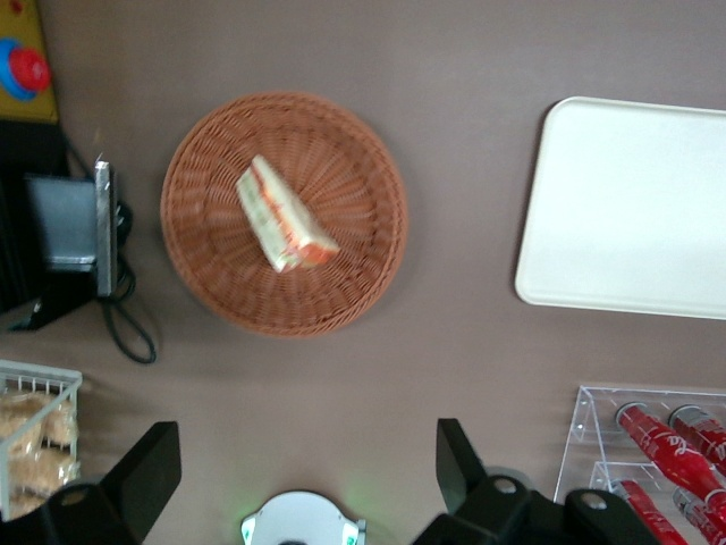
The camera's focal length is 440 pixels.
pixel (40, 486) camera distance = 0.63m
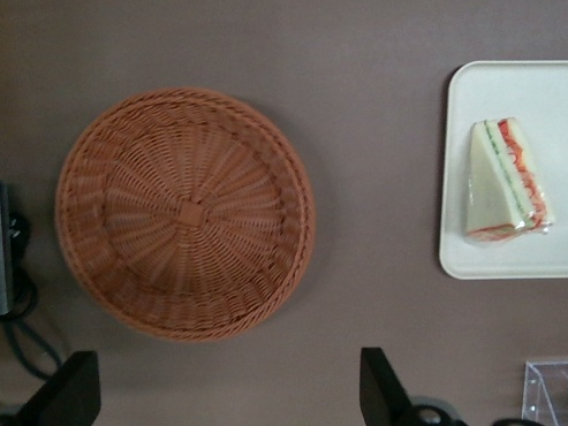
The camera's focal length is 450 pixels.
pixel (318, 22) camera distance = 0.51m
